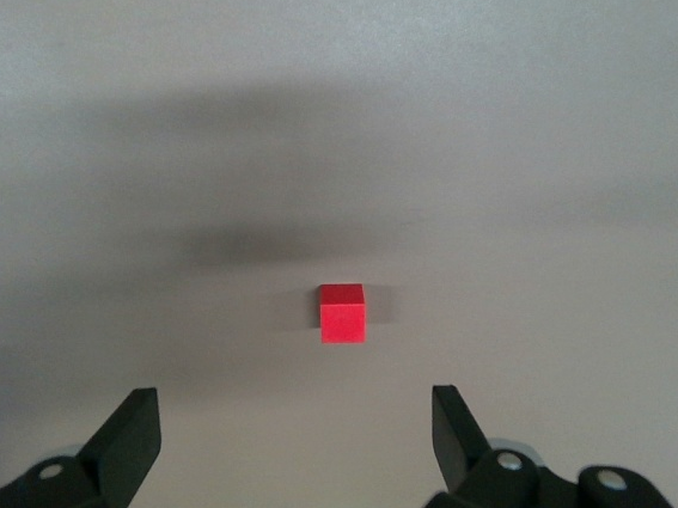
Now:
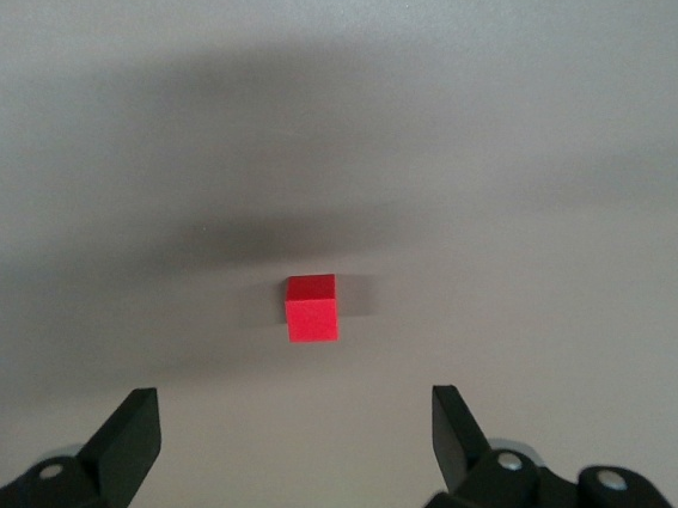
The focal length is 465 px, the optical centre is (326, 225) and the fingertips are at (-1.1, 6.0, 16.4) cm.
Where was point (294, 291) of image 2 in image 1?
[326, 296]
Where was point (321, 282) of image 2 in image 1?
[350, 290]
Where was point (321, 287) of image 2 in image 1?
[351, 294]
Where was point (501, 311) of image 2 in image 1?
[512, 321]
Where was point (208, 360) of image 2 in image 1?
[238, 361]
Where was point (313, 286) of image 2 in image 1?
[344, 293]
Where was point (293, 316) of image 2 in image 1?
[326, 318]
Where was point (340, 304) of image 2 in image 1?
[368, 309]
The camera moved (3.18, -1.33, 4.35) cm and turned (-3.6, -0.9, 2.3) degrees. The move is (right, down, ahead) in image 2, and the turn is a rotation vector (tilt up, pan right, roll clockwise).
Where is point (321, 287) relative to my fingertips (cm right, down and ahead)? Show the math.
Same point in image 1: (351, 294)
Lens distortion: small
Corrected for the turn = (351, 294) rotated by (3.6, 0.9, -2.3) degrees = (360, 263)
Parallax in x = 360 − 321 = 39 px
Pixels from centre = 360 − 326 = 34 px
Depth = (focal length × move right − pixels from centre × move ahead) ÷ parallax = (465 × 3.18 − 34 × 4.35) ÷ 39 = (1478.7 − 147.9) ÷ 39 = 1330.8 ÷ 39 = 34.1 cm
Right of the camera = (x − centre x) × depth ÷ focal length = (321 − 326) × 34.1 ÷ 465 = -0.4 cm
Down from the camera = (y − centre y) × depth ÷ focal length = (287 − 225) × 34.1 ÷ 465 = 4.5 cm
From the fingertips = (right, down, depth) − fingertips = (-0.4, 4.5, 34.1) − (-1.1, 6.0, 16.4) = (0.7, -1.5, 17.7) cm
Is that point where the fingertips would close? no
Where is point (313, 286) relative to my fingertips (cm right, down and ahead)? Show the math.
Same point in image 1: (344, 293)
Lens distortion: small
Corrected for the turn = (344, 293) rotated by (3.6, 0.9, -2.3) degrees = (353, 263)
Parallax in x = 353 − 313 = 40 px
Pixels from centre = 353 − 326 = 27 px
Depth = (focal length × move right − pixels from centre × move ahead) ÷ parallax = (465 × 3.18 − 27 × 4.35) ÷ 40 = (1478.7 − 117.45) ÷ 40 = 1361.25 ÷ 40 = 34.0 cm
Right of the camera = (x − centre x) × depth ÷ focal length = (313 − 326) × 34.0 ÷ 465 = -1.0 cm
Down from the camera = (y − centre y) × depth ÷ focal length = (286 − 225) × 34.0 ÷ 465 = 4.5 cm
From the fingertips = (right, down, depth) − fingertips = (-1.0, 4.5, 34.0) − (-1.1, 6.0, 16.4) = (0.1, -1.5, 17.6) cm
Is that point where the fingertips would close? no
